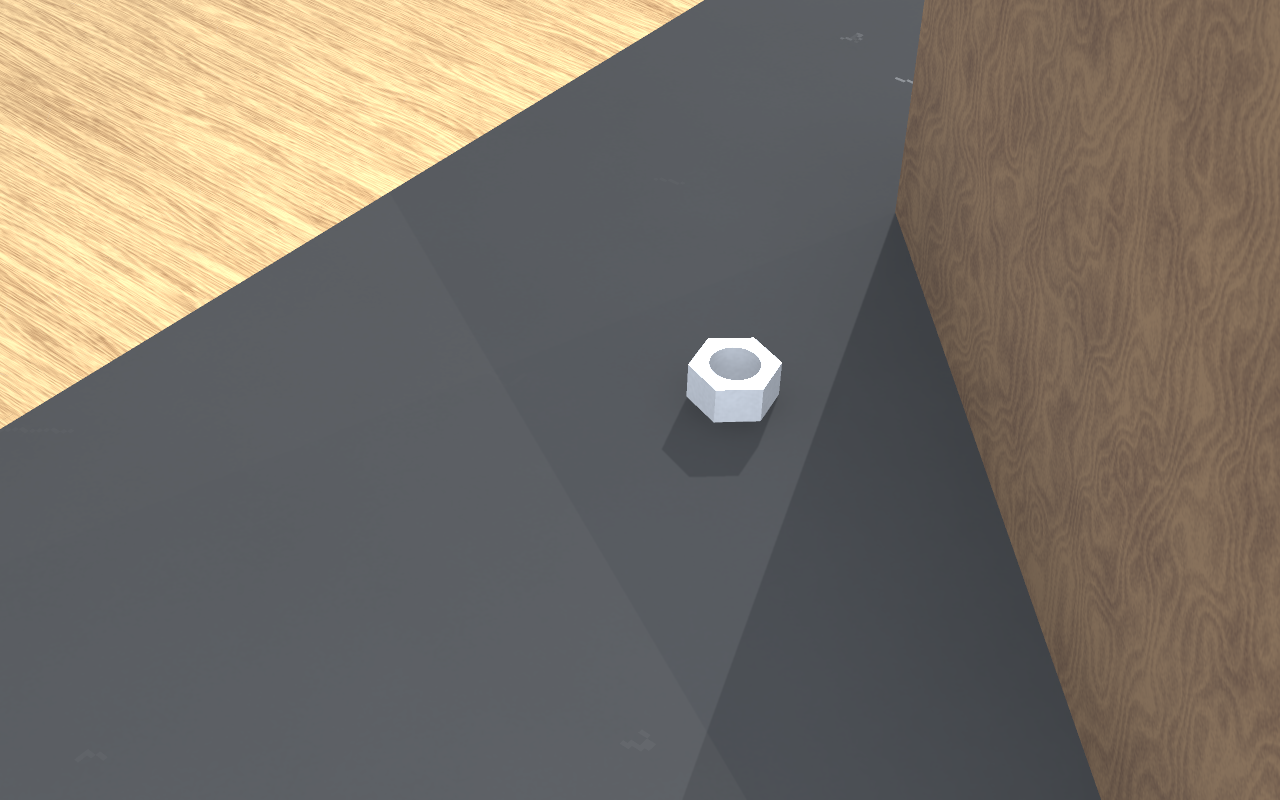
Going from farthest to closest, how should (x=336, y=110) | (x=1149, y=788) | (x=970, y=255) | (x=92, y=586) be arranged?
(x=336, y=110) > (x=970, y=255) > (x=92, y=586) > (x=1149, y=788)

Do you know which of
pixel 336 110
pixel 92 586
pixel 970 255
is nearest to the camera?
pixel 92 586

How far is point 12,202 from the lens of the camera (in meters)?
1.769

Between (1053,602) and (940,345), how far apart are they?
0.066m

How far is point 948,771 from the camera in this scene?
0.821ft

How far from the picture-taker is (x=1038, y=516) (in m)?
0.269

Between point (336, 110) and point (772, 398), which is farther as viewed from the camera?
point (336, 110)

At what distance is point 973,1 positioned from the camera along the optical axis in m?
0.290

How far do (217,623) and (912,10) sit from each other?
21.2cm

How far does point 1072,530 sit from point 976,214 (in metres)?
0.061

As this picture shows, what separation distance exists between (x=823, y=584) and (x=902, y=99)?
0.442 ft

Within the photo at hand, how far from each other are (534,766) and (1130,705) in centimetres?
7.5

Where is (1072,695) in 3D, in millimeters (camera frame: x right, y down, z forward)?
(58, 39, 257)

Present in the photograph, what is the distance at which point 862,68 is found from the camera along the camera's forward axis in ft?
1.265

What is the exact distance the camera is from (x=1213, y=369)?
205 millimetres

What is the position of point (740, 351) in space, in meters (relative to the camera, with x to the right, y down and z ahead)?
(0.016, -0.008, 0.306)

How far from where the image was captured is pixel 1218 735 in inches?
8.18

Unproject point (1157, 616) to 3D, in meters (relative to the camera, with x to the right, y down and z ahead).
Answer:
(0.060, 0.025, 0.224)

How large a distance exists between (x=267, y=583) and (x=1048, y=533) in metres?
0.109

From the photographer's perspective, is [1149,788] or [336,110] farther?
[336,110]

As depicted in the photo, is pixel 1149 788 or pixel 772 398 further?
pixel 772 398

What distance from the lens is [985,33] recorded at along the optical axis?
28.5 centimetres

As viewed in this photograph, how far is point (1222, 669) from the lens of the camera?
20.6cm
